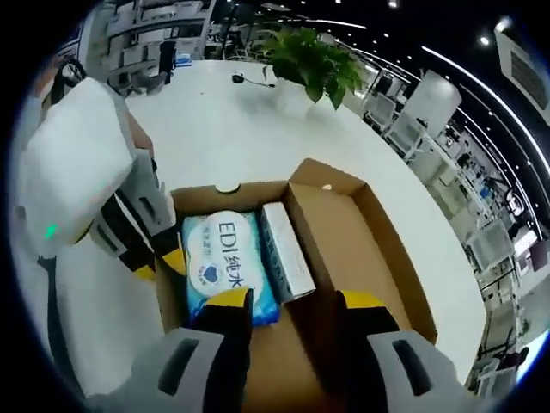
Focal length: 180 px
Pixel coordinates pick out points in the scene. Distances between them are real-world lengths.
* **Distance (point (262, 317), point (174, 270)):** 10.4 cm
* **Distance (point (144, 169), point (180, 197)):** 9.1 cm
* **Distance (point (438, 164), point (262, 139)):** 294.7 cm
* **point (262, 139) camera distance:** 43.4 cm
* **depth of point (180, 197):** 17.6 cm
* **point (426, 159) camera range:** 215.5 cm
